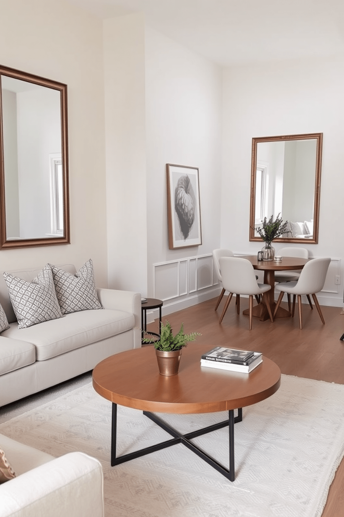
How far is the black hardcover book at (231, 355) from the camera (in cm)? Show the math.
Edge pixels: (201, 356), (254, 352)
True span ≈ 29.6 cm
Span in the image = sqrt((254 - 201)^2 + (356 - 352)^2) = 53 px
Focal length ≈ 470 px
Distance = focal length * true span / span in the image = 470 * 29.6 / 53 = 262.5 cm
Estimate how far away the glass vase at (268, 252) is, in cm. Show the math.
Edge pixels: (270, 242), (270, 260)
True span ≈ 22.5 cm
Span in the image = 260 - 242 = 18 px
Distance = focal length * true span / span in the image = 470 * 22.5 / 18 = 587.5 cm
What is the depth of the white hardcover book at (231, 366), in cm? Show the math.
Edge pixels: (200, 366), (262, 362)
True span ≈ 33.7 cm
Span in the image = sqrt((262 - 200)^2 + (366 - 362)^2) = 62 px
Distance = focal length * true span / span in the image = 470 * 33.7 / 62 = 255.5 cm
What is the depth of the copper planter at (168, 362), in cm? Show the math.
Edge pixels: (155, 350), (182, 350)
True span ≈ 14.1 cm
Span in the image = 182 - 155 = 27 px
Distance = focal length * true span / span in the image = 470 * 14.1 / 27 = 245.4 cm
